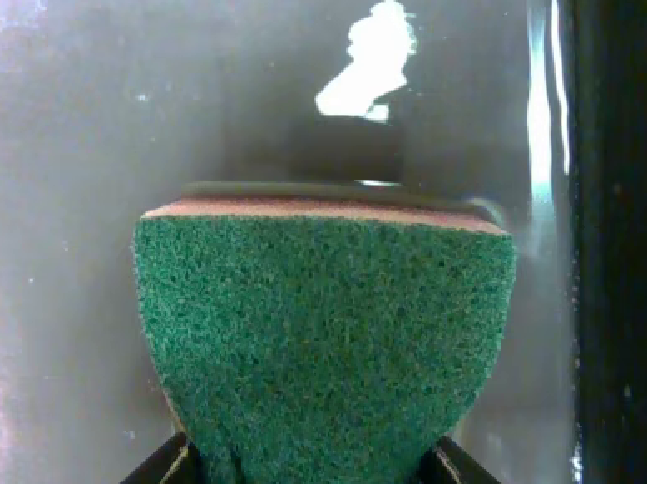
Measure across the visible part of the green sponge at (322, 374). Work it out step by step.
Real span ≈ 5.0 cm
Edges: (157, 374), (489, 374)
Span in pixels = 489 − 157 = 332 px
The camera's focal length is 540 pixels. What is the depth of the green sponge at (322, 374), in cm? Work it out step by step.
Distance = focal length × real span / span in pixels = 540 × 5.0 / 332 = 8.1 cm
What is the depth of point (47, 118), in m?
0.099
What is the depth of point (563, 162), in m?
0.098
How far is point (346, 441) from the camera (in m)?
0.081
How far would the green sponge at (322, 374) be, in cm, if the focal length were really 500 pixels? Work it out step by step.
Distance = focal length × real span / span in pixels = 500 × 5.0 / 332 = 7.5 cm
